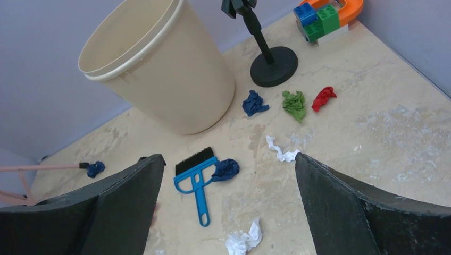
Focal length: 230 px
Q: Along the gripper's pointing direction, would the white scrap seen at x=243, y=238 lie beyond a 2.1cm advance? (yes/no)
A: Yes.
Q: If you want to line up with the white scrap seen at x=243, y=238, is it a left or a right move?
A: Right.
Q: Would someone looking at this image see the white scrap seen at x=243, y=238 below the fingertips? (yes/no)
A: Yes.
